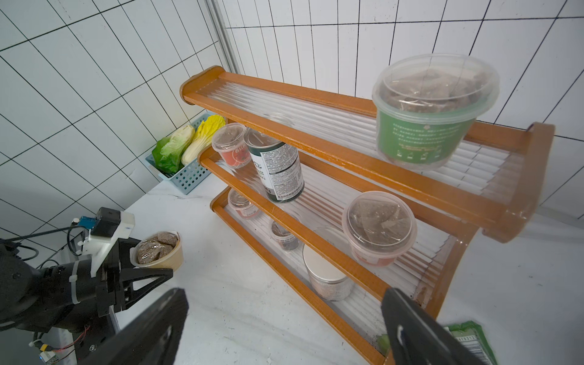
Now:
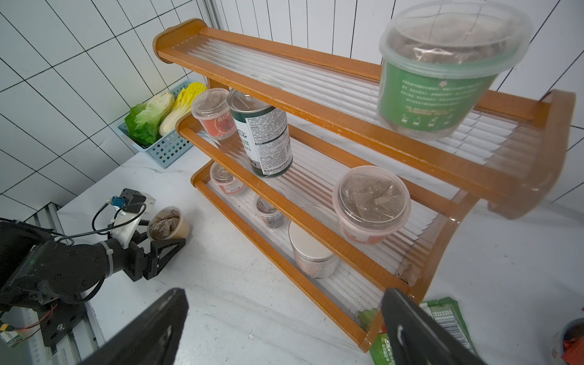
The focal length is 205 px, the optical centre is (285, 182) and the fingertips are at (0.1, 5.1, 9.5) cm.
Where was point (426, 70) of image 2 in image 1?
[410, 118]
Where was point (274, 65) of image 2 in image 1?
[285, 104]
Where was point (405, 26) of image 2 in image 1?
[391, 80]
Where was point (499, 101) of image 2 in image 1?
[488, 132]
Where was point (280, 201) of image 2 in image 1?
[293, 225]
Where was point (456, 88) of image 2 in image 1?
[439, 130]
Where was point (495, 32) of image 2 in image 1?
[470, 81]
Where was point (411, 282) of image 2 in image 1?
[424, 303]
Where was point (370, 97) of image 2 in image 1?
[372, 132]
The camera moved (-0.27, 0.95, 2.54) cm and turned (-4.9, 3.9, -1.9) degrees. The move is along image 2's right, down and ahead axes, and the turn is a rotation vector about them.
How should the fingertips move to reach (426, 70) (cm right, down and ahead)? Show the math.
In image 1: (410, 118)
Lens distortion: small
With the camera's turn undone = (410, 118) rotated by (4.9, -3.9, 1.9) degrees = (397, 105)
Disparity in y = 105 - 70 = 35 px
Pixels from centre = 105 - 182 = -77 px
Depth = (focal length * move down - pixels from centre * move ahead) / disparity = (205 * 0.95 - (-77) * 2.54) / 35 = (194.75 - (-195.58)) / 35 = 390.33 / 35 = 11.2 cm
Right of the camera ~ 7.7 cm
Down from the camera ~ -5.7 cm
Offset = (right, down, depth) - fingertips = (7.7, -5.7, 11.2) - (0.1, 5.1, 9.5) = (7.6, -10.8, 1.7) cm
Is that point where the fingertips would close? no
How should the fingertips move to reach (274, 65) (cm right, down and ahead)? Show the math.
In image 1: (285, 104)
Lens distortion: small, but non-square pixels can throw off triangulation
Estimated depth ~ 27.6 cm
Right of the camera ~ -1.4 cm
Down from the camera ~ -14.8 cm
Offset = (right, down, depth) - fingertips = (-1.4, -14.8, 27.6) - (0.1, 5.1, 9.5) = (-1.5, -19.9, 18.1) cm
Is that point where the fingertips would close? no
